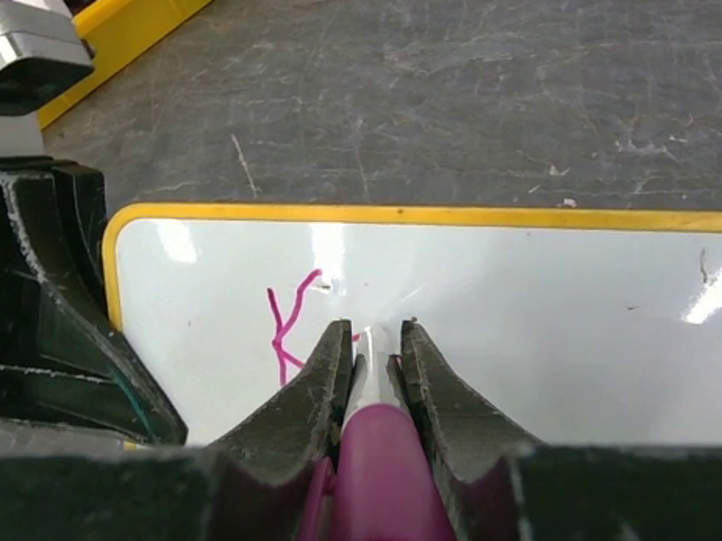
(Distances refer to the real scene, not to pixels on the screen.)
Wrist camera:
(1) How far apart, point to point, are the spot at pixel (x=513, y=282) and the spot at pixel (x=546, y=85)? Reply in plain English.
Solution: The distance is about 257 millimetres.
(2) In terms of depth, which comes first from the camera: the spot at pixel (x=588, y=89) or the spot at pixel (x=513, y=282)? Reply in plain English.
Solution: Looks like the spot at pixel (x=513, y=282).
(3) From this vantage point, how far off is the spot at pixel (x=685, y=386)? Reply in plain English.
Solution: Somewhere near 182 millimetres.
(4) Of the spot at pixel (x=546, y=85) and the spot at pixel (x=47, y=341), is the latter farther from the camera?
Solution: No.
